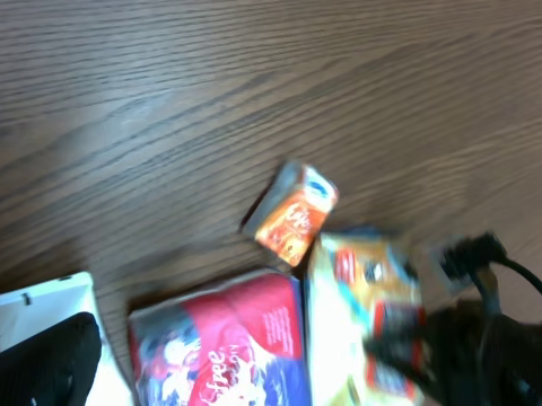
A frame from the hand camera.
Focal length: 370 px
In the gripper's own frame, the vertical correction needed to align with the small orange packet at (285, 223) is 2.8 inches down.
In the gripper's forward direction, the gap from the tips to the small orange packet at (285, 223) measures 7.3 inches.
